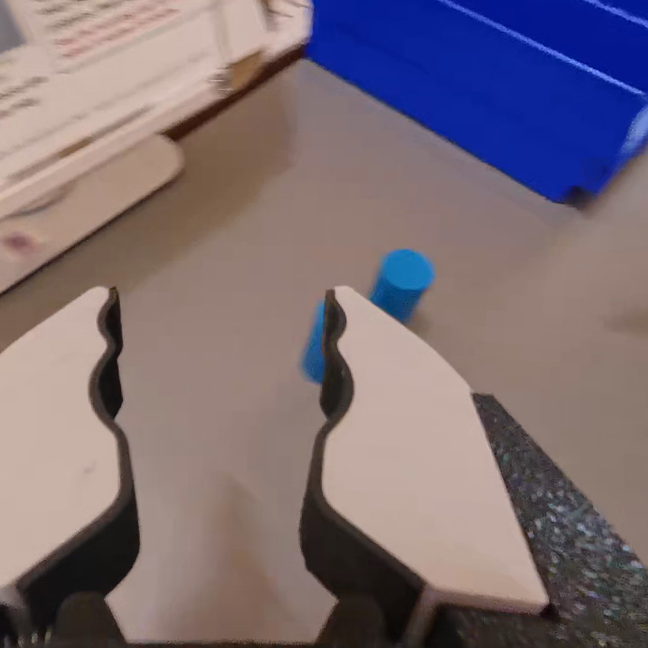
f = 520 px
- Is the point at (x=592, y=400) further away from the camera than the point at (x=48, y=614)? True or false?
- True.
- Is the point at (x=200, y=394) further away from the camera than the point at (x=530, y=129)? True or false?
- False.
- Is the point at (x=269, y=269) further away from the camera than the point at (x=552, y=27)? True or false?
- False.
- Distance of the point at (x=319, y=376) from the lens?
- Approximately 0.328m.
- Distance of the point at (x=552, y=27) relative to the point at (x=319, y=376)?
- Approximately 0.447m.
